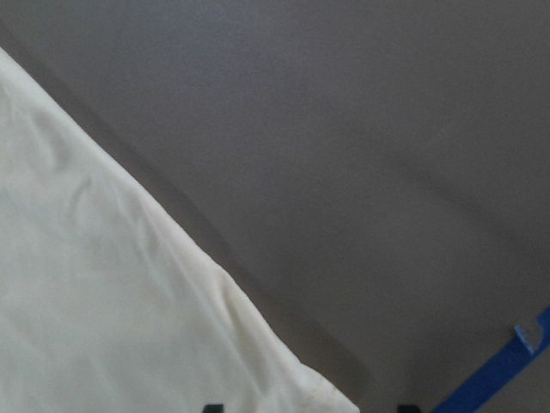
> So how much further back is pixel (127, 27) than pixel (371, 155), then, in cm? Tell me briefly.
I'd say 3.2 cm.
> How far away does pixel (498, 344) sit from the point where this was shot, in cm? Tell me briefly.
Close to 15.3 cm.
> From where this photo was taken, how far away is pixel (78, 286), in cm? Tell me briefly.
Its depth is about 18.7 cm.
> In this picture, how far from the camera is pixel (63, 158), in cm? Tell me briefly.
Around 19.9 cm.
